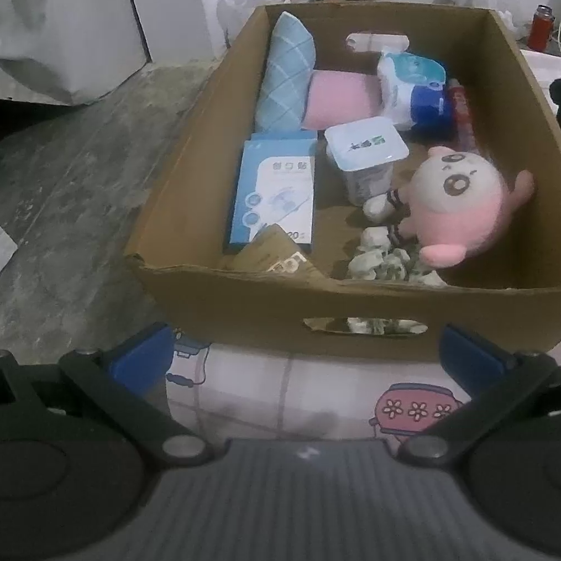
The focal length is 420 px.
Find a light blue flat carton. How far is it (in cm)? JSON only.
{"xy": [273, 192], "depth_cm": 33.5}
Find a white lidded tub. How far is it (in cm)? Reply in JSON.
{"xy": [367, 157], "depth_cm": 30.8}
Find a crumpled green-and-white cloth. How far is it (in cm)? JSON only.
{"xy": [385, 265], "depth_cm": 26.9}
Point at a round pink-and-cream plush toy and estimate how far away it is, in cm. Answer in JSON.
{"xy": [455, 204], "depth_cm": 25.4}
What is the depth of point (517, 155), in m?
0.295
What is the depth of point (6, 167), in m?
1.198
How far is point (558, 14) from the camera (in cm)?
145.8
